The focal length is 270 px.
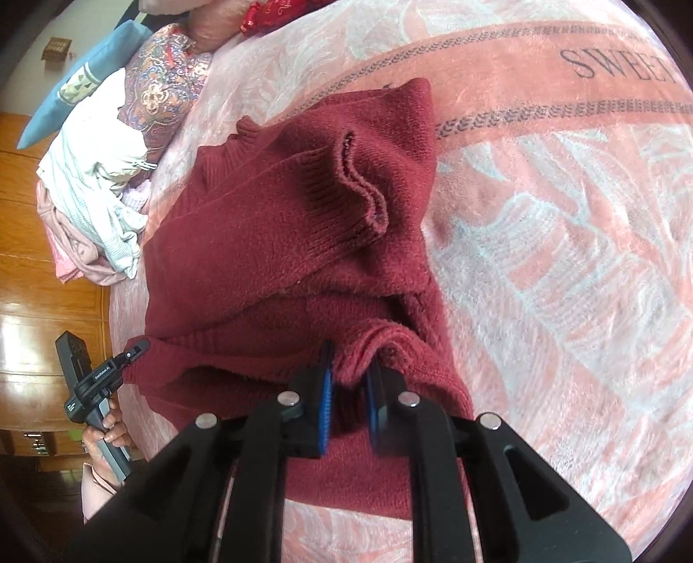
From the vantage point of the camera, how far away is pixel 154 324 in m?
0.307

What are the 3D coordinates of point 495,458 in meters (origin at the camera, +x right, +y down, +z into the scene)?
(0.039, 0.046, 0.051)

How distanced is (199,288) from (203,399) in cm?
11.2

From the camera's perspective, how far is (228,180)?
0.247 m

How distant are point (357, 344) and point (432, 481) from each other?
6.6 centimetres

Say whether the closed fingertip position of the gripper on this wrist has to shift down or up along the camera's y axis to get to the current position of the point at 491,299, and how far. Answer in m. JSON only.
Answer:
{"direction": "up", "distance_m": 0.028}

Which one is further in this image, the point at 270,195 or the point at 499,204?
the point at 270,195

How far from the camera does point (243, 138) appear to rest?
260 mm

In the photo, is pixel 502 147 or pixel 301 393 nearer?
pixel 301 393

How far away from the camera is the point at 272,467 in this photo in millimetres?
51

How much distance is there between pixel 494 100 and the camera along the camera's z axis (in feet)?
0.440

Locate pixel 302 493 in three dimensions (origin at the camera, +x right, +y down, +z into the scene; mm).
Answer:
(-32, 148, 143)

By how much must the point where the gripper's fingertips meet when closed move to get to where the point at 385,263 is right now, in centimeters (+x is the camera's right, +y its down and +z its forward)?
(1.9, -4.8, 1.1)

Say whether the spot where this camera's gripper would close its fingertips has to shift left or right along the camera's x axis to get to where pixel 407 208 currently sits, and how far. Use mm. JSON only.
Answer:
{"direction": "right", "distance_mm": 30}

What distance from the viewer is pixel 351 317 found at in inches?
6.38

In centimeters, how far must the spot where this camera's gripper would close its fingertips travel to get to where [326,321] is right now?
4.7

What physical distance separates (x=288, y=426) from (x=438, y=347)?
0.319 ft

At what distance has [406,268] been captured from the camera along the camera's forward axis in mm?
138

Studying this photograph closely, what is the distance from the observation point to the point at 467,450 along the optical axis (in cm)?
6.5

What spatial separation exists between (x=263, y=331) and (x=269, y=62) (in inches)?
15.31

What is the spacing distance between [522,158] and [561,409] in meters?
0.155

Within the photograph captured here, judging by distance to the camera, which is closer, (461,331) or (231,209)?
(461,331)

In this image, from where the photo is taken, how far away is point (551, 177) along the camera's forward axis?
11.7cm

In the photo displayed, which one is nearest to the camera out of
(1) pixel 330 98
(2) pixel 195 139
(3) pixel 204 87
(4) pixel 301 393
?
(4) pixel 301 393

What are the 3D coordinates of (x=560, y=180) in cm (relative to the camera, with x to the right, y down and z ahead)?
(12.9, -6.4, 11.4)

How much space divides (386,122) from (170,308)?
12.34 inches

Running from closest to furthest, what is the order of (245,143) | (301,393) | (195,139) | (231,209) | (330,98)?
(301,393) < (330,98) < (231,209) < (245,143) < (195,139)
